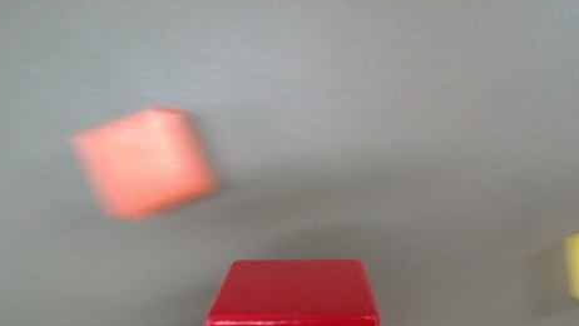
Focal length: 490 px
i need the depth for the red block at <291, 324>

Roughly 14.5 cm.

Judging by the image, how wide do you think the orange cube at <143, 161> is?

Roughly 7.3 cm.

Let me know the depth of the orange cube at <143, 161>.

Roughly 27.2 cm.

